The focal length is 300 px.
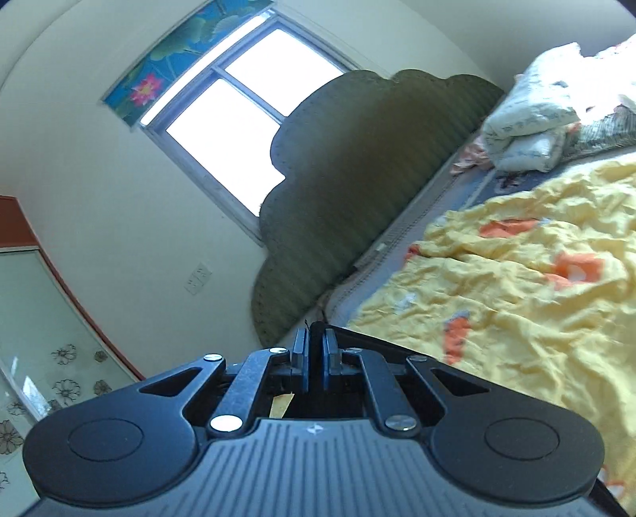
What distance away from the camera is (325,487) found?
0.039 metres

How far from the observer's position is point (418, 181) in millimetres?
1471

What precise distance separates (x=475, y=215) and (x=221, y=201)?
128.6 cm

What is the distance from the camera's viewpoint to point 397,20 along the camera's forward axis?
1420 mm

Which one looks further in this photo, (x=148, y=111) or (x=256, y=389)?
(x=148, y=111)

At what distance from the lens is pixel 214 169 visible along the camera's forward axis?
153.2 centimetres

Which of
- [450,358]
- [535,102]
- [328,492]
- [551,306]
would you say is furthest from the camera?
[535,102]

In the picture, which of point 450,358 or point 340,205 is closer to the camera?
point 450,358

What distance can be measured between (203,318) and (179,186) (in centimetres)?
74.5

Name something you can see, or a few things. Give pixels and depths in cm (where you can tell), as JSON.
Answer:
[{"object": "black pants", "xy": [315, 338]}, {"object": "quilt", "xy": [536, 286], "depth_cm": 28.8}, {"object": "window", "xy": [235, 115]}]

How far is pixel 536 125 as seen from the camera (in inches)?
19.52

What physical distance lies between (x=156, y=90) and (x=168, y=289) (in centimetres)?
122.8

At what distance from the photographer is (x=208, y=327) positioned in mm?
1547

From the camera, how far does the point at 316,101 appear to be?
1.432 metres

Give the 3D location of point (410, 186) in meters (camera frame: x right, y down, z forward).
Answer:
(0.501, -0.424, 1.472)

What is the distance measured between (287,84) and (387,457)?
183.2cm

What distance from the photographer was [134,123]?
4.648ft

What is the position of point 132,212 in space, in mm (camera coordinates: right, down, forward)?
(-1067, -314, 1480)
